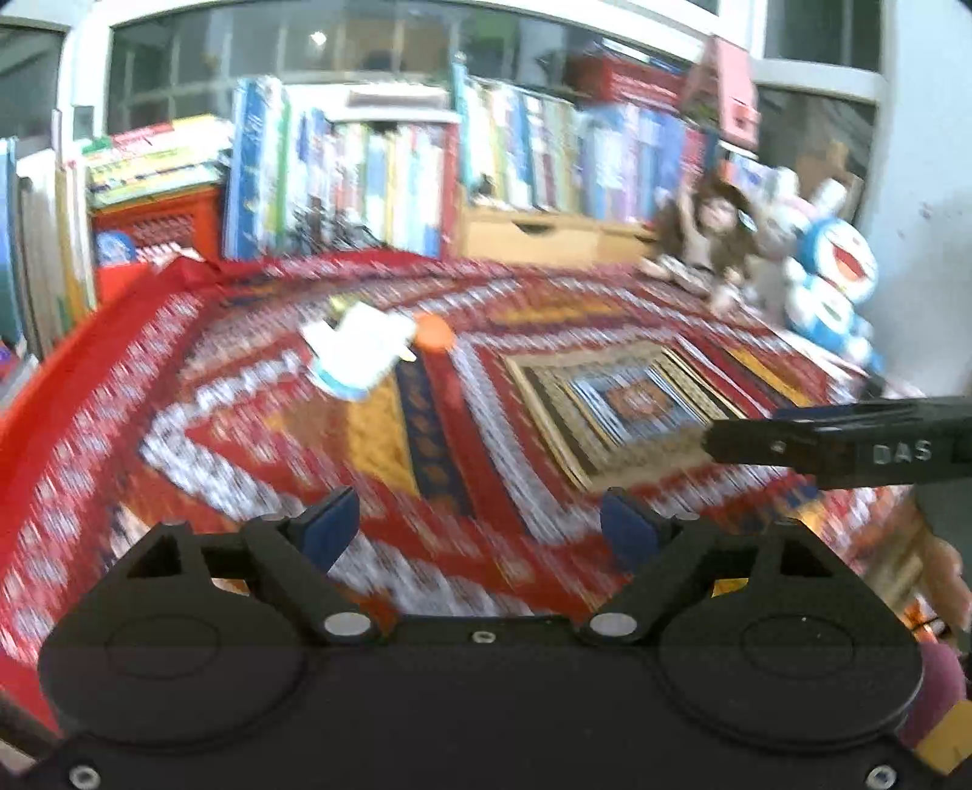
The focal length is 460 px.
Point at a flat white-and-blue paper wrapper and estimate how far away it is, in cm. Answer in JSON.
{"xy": [359, 349], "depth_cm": 39.5}
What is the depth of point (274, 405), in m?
0.334
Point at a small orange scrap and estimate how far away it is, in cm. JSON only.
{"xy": [435, 331], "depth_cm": 45.0}
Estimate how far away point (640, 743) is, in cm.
3.6
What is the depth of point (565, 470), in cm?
31.3
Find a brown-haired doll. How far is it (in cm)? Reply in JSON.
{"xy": [708, 237], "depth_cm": 71.8}
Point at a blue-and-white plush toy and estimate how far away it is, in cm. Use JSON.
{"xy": [836, 285], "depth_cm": 57.1}
